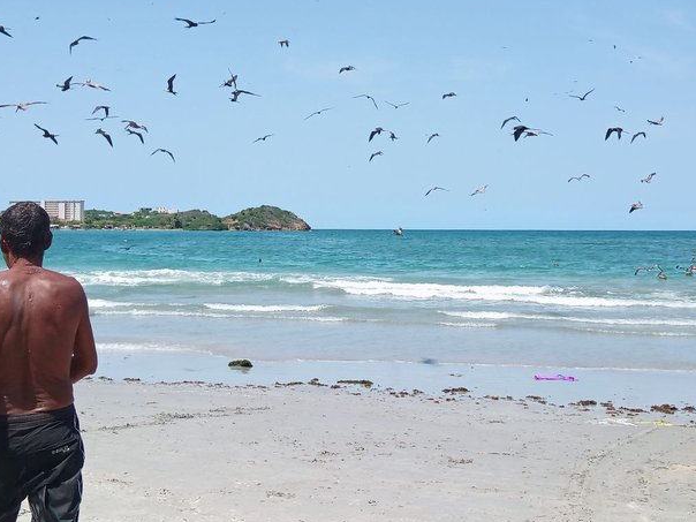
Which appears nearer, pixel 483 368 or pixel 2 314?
pixel 2 314

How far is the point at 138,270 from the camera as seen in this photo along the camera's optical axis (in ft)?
153

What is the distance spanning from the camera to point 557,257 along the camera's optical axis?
59.2 m

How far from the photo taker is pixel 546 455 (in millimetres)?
8358

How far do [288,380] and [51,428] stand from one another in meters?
9.85

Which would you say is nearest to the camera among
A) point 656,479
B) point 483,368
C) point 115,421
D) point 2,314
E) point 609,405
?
point 2,314

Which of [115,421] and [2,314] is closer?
[2,314]

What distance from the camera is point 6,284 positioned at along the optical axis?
3.65 meters

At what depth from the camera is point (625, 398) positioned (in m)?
12.2

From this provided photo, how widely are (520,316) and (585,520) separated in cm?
1809

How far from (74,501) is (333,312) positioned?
2101 cm

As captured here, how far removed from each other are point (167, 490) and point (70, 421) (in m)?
3.03

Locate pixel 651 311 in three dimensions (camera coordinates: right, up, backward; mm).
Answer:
(8955, -1498, -25405)

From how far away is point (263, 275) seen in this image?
40780 mm

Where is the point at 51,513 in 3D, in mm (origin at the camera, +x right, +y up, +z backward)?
(-1251, -1065, -3725)

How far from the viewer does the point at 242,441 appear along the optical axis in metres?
8.62

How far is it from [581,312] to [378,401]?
1515 cm

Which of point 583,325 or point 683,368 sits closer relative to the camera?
point 683,368

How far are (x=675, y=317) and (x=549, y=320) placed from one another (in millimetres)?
3801

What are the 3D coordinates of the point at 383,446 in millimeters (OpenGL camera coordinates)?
(346, -1819, -8546)

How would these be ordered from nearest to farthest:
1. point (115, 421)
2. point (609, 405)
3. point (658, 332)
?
point (115, 421) < point (609, 405) < point (658, 332)

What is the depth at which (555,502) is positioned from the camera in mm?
6667

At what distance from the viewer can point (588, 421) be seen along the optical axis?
10.3 meters
